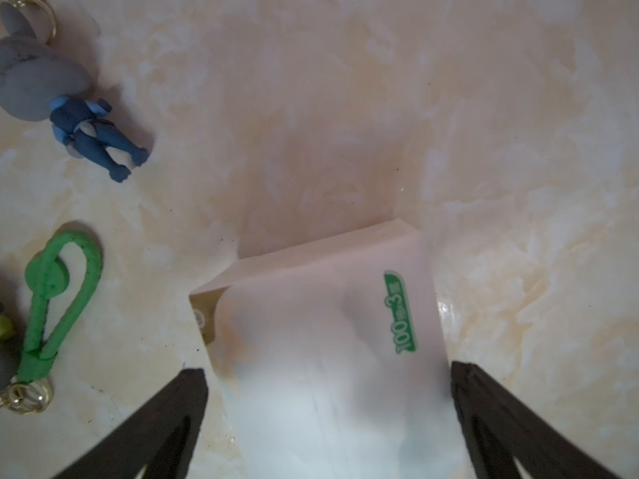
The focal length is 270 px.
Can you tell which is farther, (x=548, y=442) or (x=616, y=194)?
(x=616, y=194)

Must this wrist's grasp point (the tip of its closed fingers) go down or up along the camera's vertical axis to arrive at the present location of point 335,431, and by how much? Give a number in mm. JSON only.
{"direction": "down", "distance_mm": 17}

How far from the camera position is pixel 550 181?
0.132 metres

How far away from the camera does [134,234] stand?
0.152m

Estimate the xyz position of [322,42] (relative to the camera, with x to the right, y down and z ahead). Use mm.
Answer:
(2, -89, 129)

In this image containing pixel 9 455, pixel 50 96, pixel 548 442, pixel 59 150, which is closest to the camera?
pixel 548 442

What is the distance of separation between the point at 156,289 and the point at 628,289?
0.845 feet

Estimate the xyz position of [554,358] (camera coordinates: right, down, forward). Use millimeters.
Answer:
(131, 62, 147)

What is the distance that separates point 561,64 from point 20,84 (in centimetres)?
24.0

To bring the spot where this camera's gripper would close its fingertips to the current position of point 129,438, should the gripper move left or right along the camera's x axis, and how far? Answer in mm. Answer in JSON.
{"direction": "left", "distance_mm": 48}

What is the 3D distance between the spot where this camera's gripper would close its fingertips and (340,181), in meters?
0.089

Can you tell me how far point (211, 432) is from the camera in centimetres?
16.9

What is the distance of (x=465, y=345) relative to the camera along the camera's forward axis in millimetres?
149

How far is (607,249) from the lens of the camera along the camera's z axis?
135 millimetres

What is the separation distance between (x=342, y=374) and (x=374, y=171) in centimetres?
9.0

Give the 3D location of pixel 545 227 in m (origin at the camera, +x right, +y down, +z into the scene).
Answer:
(0.117, -0.006, 0.136)

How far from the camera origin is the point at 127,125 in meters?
0.142

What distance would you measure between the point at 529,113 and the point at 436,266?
83mm

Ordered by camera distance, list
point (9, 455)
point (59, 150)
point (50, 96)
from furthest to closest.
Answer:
point (9, 455)
point (59, 150)
point (50, 96)

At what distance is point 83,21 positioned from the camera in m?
0.135

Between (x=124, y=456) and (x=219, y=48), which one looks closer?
(x=124, y=456)

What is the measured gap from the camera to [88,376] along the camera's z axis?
16.8 cm

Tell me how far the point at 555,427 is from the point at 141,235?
0.258 meters

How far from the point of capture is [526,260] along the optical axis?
0.139 m

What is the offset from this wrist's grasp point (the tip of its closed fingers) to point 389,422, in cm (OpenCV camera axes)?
(2.3, 1.4, 0.4)

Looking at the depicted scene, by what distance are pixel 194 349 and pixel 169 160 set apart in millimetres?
101

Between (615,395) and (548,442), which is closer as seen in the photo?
(548,442)
